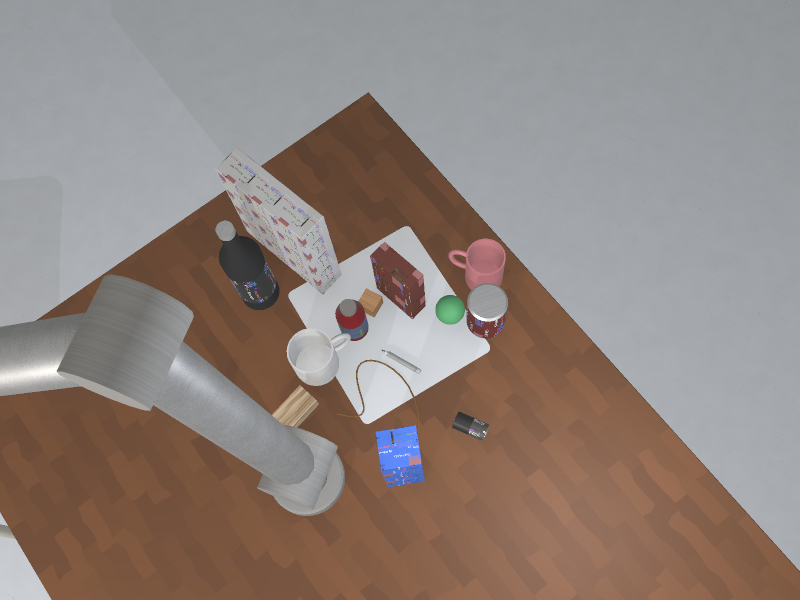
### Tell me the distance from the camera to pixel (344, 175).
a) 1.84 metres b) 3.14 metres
a

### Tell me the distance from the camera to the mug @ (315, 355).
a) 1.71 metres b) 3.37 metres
a

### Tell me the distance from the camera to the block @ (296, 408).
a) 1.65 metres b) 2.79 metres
a

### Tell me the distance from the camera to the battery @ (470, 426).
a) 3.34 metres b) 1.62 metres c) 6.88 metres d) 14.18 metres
b

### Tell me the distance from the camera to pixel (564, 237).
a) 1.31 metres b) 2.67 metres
b

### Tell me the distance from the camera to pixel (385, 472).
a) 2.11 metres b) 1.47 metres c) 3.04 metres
b

